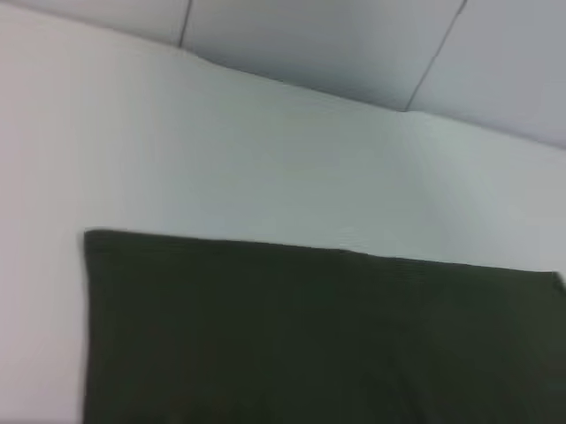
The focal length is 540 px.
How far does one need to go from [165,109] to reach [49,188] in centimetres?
20.5

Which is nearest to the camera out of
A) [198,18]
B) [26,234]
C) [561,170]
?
[26,234]

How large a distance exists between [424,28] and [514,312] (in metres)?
0.454

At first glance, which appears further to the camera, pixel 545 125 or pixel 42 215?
pixel 545 125

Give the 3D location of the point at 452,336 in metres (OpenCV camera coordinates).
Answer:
(0.154, 0.107, 0.478)

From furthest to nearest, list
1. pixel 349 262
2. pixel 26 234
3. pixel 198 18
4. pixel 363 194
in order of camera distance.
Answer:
1. pixel 198 18
2. pixel 363 194
3. pixel 349 262
4. pixel 26 234

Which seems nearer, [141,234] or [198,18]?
[141,234]

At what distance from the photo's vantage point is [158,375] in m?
0.354

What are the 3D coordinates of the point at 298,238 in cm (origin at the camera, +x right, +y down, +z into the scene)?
(2.1, 2.2, 52.0)

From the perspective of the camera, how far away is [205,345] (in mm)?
384

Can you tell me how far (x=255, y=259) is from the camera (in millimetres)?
470

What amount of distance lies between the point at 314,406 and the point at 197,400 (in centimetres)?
8.2

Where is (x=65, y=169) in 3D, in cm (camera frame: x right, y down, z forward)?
(-19.0, -4.2, 48.8)

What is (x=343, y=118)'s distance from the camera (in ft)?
2.527

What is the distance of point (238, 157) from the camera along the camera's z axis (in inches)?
23.49

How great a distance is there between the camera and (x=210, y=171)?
1.833ft

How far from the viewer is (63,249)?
1.357 feet

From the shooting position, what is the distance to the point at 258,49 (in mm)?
780

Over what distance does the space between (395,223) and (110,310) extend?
1.097ft

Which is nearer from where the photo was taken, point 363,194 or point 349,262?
point 349,262

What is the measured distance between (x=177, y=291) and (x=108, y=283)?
51 mm

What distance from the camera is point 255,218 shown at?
521 millimetres

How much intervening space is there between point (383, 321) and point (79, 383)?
0.249m
